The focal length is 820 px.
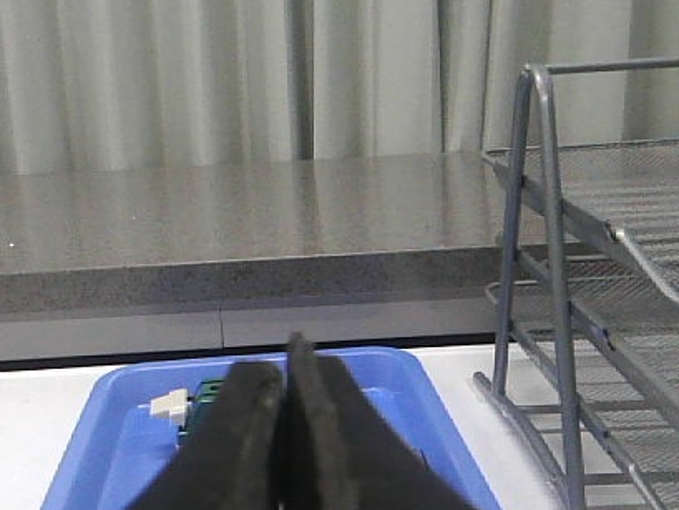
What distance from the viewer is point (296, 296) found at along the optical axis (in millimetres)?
738

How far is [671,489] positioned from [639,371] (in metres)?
0.160

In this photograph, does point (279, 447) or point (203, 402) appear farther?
point (203, 402)

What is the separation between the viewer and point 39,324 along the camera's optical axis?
727 millimetres

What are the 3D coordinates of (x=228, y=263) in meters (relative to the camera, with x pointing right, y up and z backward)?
(-0.099, -0.007, -0.722)

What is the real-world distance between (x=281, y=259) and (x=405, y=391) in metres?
0.170

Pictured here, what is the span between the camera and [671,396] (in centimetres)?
37.6

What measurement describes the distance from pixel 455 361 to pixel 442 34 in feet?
2.089

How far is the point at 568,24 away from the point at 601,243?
0.845 m

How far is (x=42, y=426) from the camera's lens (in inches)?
24.81

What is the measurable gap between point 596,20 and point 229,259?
0.723 meters

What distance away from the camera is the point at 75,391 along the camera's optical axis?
691 mm

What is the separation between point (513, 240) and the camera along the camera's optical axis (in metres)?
0.573

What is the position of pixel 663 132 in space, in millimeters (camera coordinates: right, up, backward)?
(505, 193, -1325)

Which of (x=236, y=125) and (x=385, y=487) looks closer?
(x=385, y=487)

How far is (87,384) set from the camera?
2.303 feet

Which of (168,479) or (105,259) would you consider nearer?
(168,479)

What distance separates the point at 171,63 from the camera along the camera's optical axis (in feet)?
3.854

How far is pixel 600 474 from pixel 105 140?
2.860ft

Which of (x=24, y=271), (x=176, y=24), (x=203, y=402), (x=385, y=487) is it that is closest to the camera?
(x=385, y=487)

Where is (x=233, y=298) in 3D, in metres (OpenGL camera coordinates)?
(-0.096, -0.039, -0.734)

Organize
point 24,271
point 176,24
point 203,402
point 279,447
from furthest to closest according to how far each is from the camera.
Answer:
point 176,24 → point 24,271 → point 203,402 → point 279,447

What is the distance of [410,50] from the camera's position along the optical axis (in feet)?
3.898
